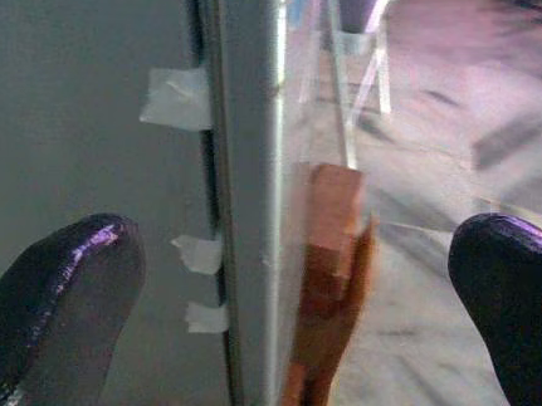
Q1. How much distance separates the camera from the spot at pixel (117, 250)? [cm]
A1. Estimated at 8.8 cm.

Q2. From where this photo was taken, how far away is the spot at pixel (470, 167)? [cm]
A2. Looks like 129.9 cm.

Q3. depth from camera for the spot at pixel (64, 3)
[cm]
A3. Depth: 24.6 cm.

